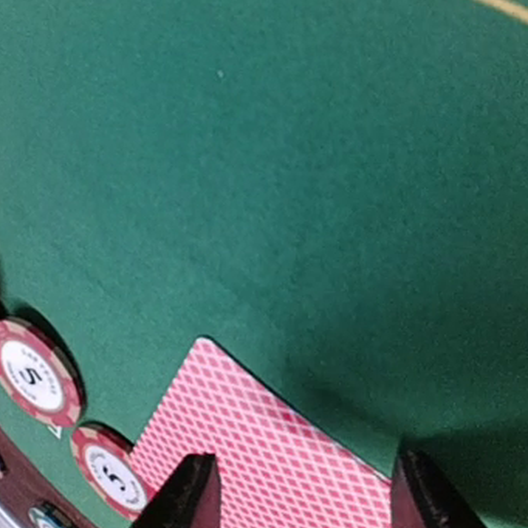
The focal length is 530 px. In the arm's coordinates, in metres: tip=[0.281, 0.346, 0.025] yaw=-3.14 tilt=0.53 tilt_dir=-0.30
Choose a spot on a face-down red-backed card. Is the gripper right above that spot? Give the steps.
Face-down red-backed card: pixel (245, 454)
Spot straight below the gripper: (327, 454)
Gap right in the image ≈ -0.020 m
Gap up in the image ≈ -0.008 m
Image right, in the arm's axes = (cos(yaw), sin(yaw)) = (cos(-3.14), sin(-3.14)) = (-1.000, -0.002)
Image up, in the arm's axes = (-sin(yaw), cos(yaw)) = (0.002, -1.000)
Move = gap right × image right + gap up × image up = -0.020 × (-1.000, -0.002) + (-0.008) × (0.002, -1.000) = (0.020, 0.008) m
New position = tip + move = (0.281, 0.346) + (0.020, 0.008) = (0.301, 0.354) m
Length of the move = √(0.020² + 0.008²) = 0.022 m
Lined up (within 0.02 m)? 0.022 ≥ 0.02, so no
